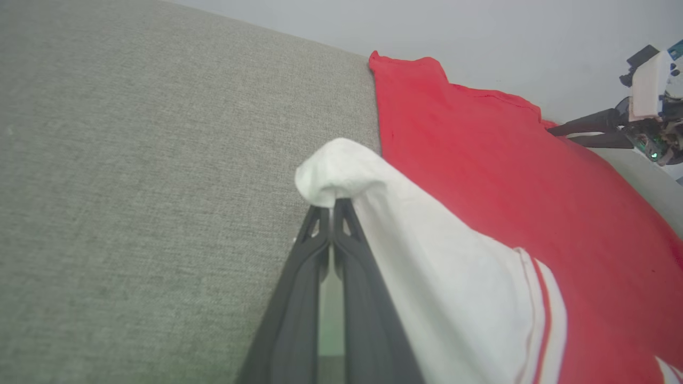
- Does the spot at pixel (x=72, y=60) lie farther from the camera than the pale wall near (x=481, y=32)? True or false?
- False.
